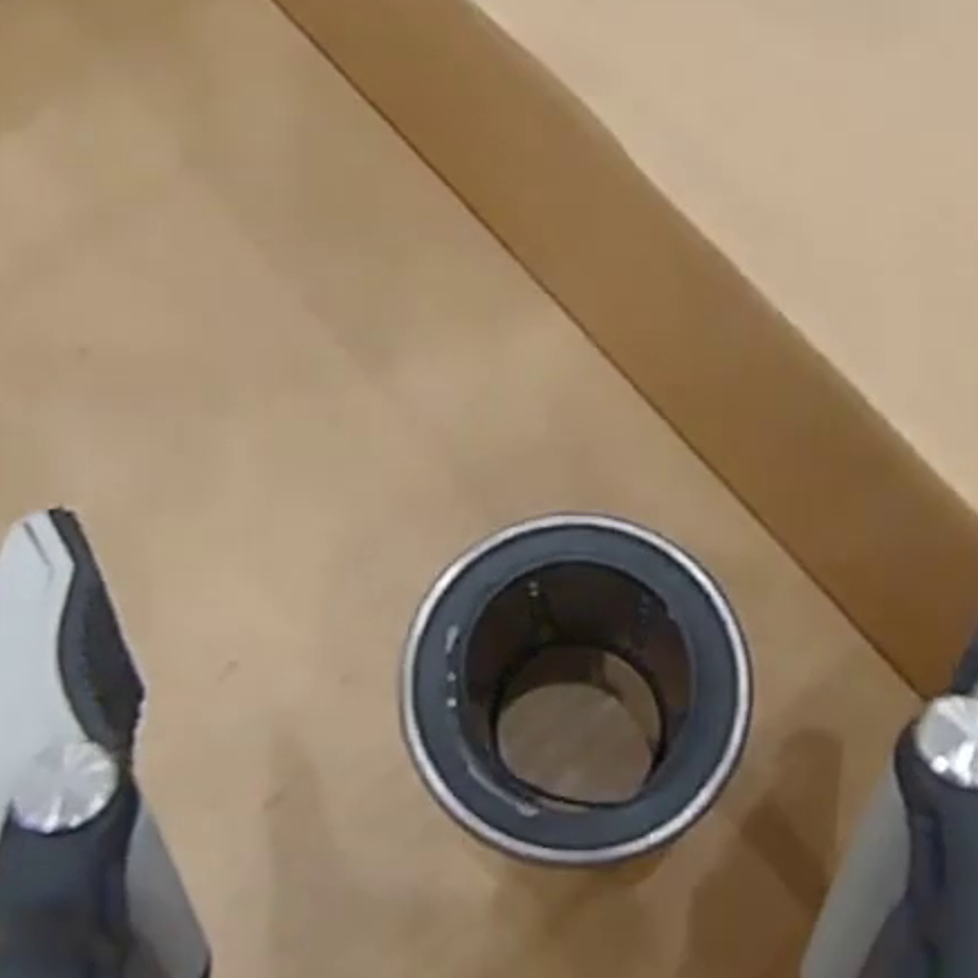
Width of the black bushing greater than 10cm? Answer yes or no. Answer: no
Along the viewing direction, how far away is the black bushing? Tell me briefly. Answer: Close to 16.8cm.
